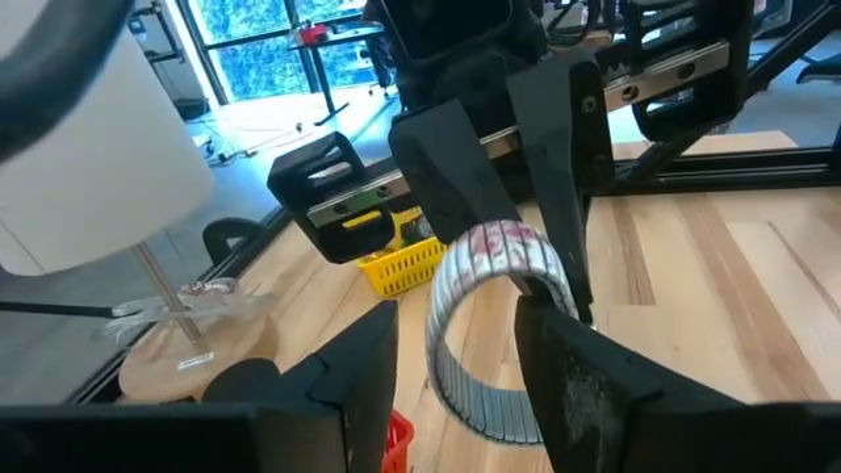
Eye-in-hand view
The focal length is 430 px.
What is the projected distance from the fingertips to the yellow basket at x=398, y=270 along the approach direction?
314 millimeters

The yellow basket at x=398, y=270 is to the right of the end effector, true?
No

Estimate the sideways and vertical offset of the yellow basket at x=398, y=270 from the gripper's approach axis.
37 millimeters left, then 127 millimeters down

